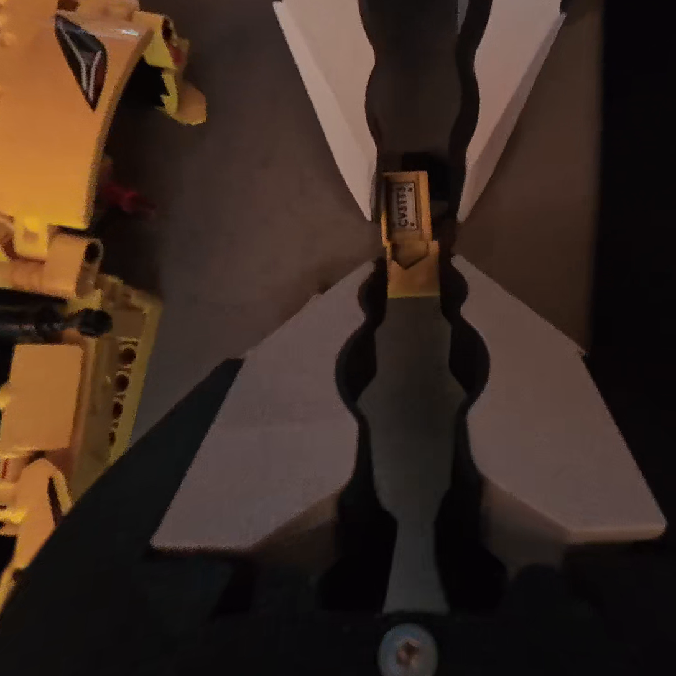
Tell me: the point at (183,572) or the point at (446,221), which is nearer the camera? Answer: The point at (183,572)
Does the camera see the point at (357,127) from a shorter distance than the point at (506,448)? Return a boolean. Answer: False
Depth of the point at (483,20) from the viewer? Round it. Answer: 12 centimetres
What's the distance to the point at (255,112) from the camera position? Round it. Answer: 17 centimetres
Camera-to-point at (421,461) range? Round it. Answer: 16 centimetres
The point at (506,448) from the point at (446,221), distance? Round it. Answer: 10 centimetres
